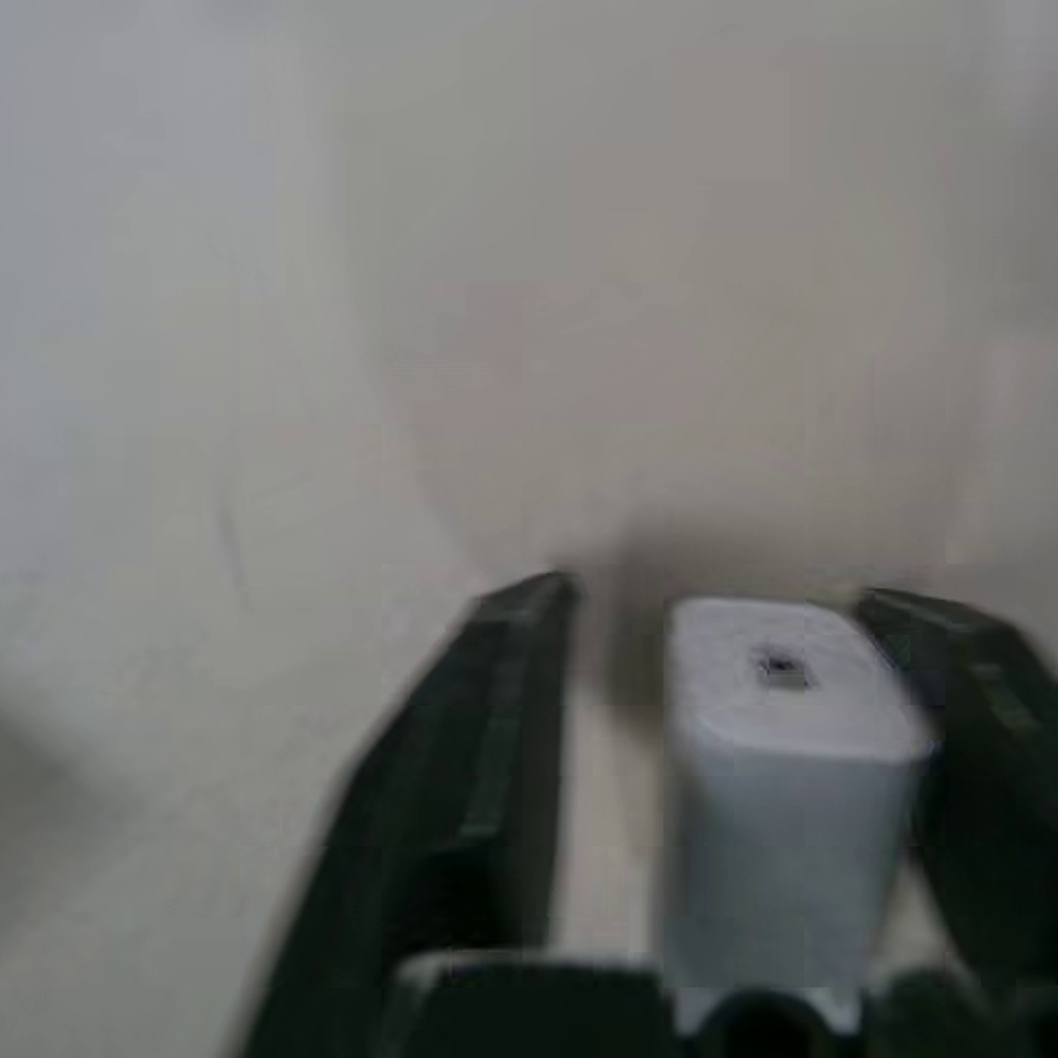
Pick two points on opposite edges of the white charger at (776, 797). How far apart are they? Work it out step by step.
True size ≈ 2.2 cm
Opposite edges: (664, 793), (913, 803)
Size in the image = √((913 − 664)² + (803 − 793)²) = 249 px
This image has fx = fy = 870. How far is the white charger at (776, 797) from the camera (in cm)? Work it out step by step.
Distance from the camera = focal length × true size ÷ size in the image = 870 × 2.2 ÷ 249 = 7.7 cm
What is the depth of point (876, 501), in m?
0.10
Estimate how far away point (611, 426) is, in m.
0.10
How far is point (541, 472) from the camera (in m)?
0.10
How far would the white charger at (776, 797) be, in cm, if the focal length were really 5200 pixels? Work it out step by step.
Distance from the camera = focal length × true size ÷ size in the image = 5200 × 2.2 ÷ 249 = 45.9 cm
